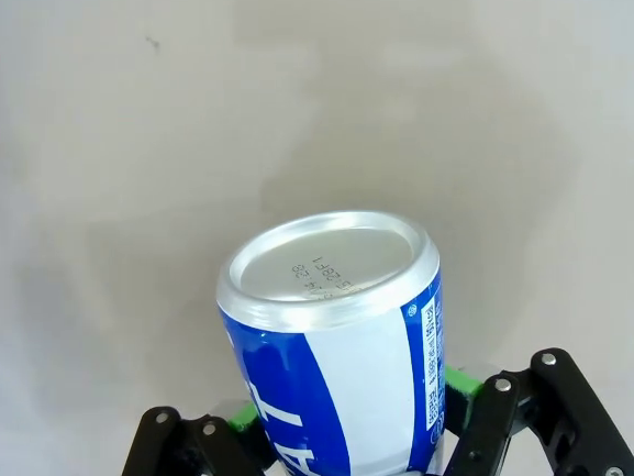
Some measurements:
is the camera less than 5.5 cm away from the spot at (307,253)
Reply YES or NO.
NO

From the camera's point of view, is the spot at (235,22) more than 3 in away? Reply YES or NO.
YES

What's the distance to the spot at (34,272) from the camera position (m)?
0.153 m

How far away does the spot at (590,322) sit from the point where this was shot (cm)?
16.9 cm

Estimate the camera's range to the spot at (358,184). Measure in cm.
13.9 cm

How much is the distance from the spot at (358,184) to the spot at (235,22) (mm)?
70 mm

